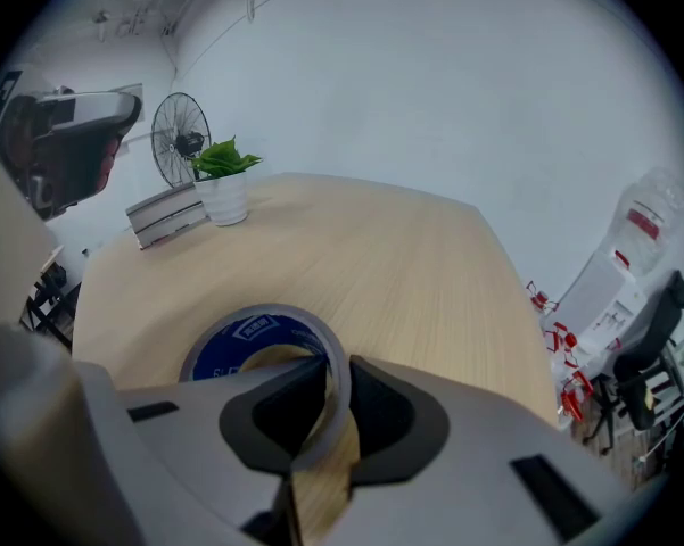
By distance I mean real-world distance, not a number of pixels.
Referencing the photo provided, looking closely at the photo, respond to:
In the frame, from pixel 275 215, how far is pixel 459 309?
376mm

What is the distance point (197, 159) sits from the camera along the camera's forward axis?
221mm

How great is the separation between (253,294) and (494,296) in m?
0.319

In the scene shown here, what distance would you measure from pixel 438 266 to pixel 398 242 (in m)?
0.079

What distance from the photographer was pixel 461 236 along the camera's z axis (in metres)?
0.342

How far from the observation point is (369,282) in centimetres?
20.7

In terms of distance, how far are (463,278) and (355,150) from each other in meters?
0.887

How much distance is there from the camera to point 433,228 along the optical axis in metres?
0.356

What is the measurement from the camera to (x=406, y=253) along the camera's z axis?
26.6 centimetres

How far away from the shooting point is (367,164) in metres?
0.823

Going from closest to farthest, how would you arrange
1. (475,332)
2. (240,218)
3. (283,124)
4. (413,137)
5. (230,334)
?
(230,334), (475,332), (240,218), (413,137), (283,124)

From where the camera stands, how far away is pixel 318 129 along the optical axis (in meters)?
0.818

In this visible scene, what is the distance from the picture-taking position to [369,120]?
68.3 cm

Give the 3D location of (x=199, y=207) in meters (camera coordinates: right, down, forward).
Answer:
(-0.340, -0.158, 0.325)

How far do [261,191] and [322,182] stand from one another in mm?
245

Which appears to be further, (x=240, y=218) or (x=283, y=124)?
(x=283, y=124)

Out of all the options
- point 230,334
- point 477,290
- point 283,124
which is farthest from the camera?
point 283,124

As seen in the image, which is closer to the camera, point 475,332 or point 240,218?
point 475,332

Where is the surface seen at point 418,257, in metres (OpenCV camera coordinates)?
(0.120, -0.024, 0.259)

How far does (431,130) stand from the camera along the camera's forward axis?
0.589 meters

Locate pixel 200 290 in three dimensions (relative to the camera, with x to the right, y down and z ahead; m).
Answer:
(-0.173, 0.022, 0.175)

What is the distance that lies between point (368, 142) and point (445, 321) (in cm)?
93.0

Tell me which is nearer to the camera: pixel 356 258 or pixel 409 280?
pixel 409 280
